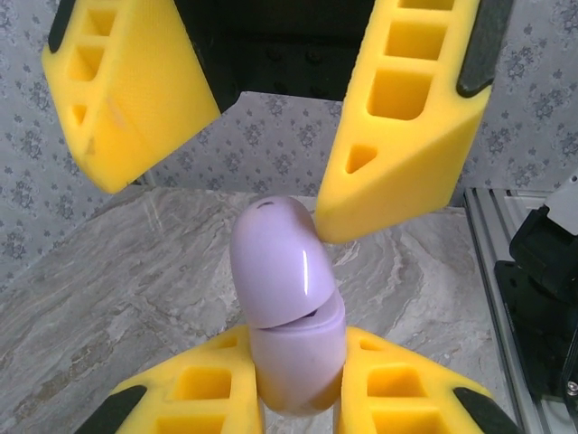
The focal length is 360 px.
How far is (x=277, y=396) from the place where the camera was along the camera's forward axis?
0.068 metres

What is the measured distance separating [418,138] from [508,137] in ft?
2.183

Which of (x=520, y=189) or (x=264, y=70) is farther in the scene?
(x=520, y=189)

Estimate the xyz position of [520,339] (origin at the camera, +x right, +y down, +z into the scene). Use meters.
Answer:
(0.261, 0.140, 0.403)

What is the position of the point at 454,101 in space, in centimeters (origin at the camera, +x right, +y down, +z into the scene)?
(3.0, -2.1, 6.5)

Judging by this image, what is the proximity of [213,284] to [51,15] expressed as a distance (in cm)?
56.3

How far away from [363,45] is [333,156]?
0.080 feet

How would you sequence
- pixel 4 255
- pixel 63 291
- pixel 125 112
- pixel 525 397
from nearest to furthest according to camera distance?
pixel 125 112, pixel 525 397, pixel 63 291, pixel 4 255

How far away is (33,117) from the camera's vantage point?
60.7cm

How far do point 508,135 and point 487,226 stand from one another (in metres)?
0.169

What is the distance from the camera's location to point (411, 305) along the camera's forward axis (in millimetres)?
466

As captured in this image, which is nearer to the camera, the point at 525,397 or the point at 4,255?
the point at 525,397

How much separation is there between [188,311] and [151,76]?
0.436m

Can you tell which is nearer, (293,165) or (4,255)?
(4,255)

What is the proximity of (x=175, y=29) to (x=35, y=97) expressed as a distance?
66.7cm

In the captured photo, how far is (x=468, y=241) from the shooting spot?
55.7cm

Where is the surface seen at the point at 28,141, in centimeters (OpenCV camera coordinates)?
(-45.3, -13.0, 59.9)

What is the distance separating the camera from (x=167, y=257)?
58.5cm

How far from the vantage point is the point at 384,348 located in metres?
0.076

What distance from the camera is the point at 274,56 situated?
13.2 centimetres

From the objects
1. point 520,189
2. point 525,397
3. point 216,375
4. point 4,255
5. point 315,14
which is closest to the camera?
point 216,375

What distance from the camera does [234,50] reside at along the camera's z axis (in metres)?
0.135

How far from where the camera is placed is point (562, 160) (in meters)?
0.613
